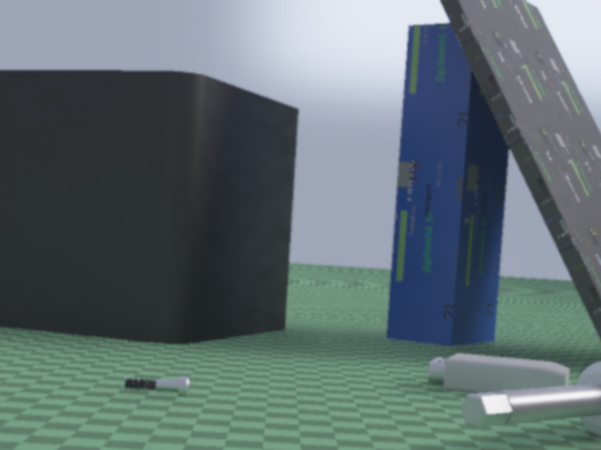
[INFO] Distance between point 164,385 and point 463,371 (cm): 11.1
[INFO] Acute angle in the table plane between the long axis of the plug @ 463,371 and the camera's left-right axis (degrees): 17
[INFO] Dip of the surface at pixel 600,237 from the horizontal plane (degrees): 59
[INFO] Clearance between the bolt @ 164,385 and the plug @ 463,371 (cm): 9.6
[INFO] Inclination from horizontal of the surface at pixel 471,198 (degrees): 90
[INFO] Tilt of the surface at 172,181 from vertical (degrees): 0
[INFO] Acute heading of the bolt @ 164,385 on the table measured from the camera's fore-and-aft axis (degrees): 86
